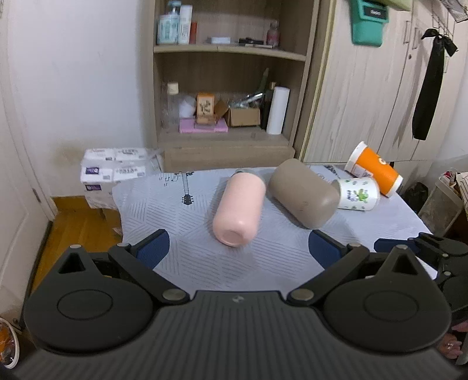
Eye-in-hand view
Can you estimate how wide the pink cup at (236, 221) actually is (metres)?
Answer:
0.058 m
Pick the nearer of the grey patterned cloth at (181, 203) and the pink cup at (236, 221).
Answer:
The pink cup, by the look of it.
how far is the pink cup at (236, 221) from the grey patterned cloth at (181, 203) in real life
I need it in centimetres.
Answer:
Straight line: 12.1 cm.
